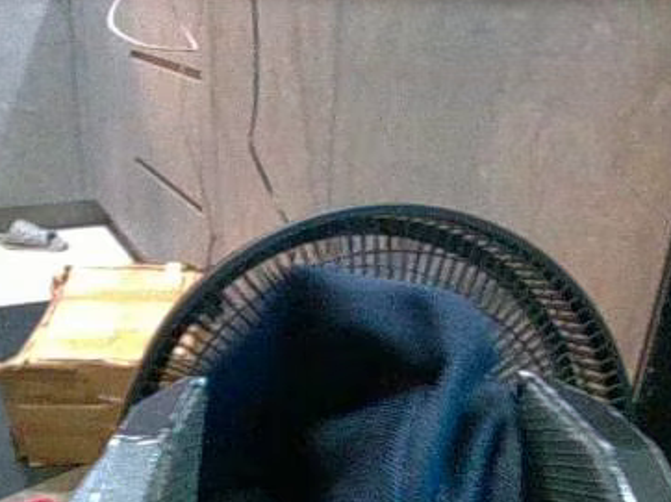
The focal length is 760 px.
If you measured from the camera, would the surface at (10, 363) or the surface at (178, 339) be closer? Tell me briefly. Answer: Going with the surface at (178, 339).
If you measured from the camera, would the surface at (397, 156) or the surface at (253, 208) be closer? Tell me briefly. Answer: Going with the surface at (397, 156).
If you measured from the camera, would the surface at (557, 423) or the surface at (668, 306) be closer? Tell me briefly. Answer: Going with the surface at (557, 423).
i need the depth for the surface at (549, 171)
Tell me briefly. Answer: Roughly 66.1 centimeters from the viewpoint.
